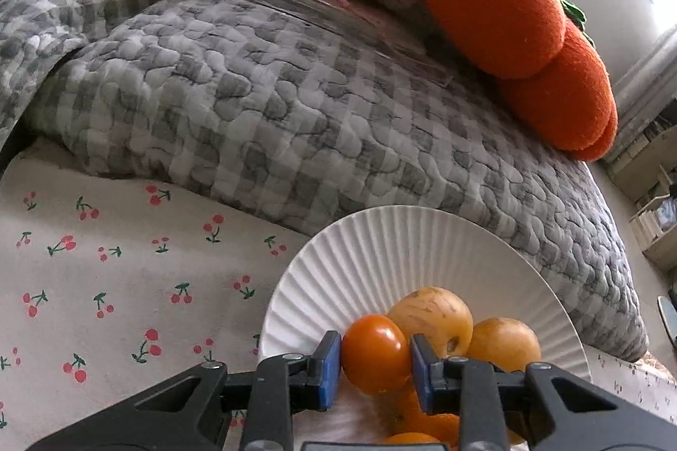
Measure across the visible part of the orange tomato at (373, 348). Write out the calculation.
Real size ≈ 3.1 cm
Endpoints: (367, 316), (383, 391)
Size in pixels = √((383 - 367)² + (391 - 316)²) = 77 px
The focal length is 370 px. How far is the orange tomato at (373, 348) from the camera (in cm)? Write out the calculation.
Depth = focal length · real size / size in pixels = 370 · 3.1 / 77 = 14.9 cm
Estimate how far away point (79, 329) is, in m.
0.14
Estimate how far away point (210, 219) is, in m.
0.20
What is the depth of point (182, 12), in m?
0.20
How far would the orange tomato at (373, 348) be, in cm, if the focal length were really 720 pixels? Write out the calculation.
Depth = focal length · real size / size in pixels = 720 · 3.1 / 77 = 29.0 cm
